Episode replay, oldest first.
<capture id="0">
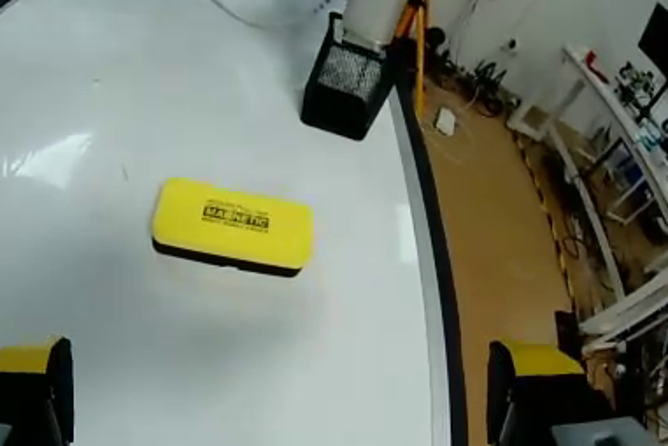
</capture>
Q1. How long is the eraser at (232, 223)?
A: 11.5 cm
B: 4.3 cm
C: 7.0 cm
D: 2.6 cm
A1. A

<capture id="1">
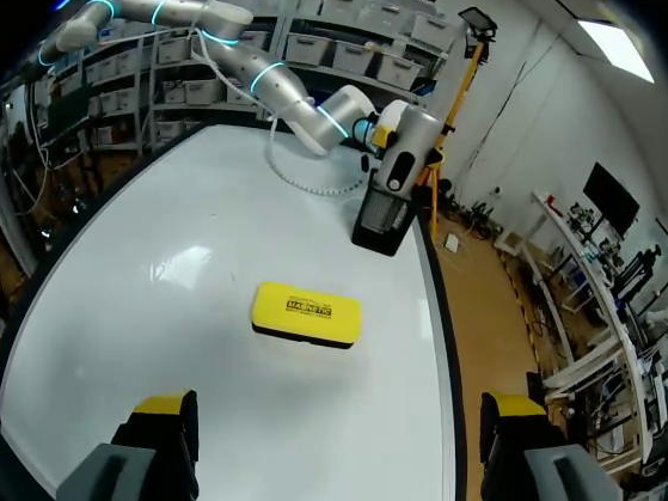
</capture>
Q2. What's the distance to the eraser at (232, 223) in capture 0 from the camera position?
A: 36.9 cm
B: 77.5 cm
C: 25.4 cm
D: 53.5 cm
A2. C

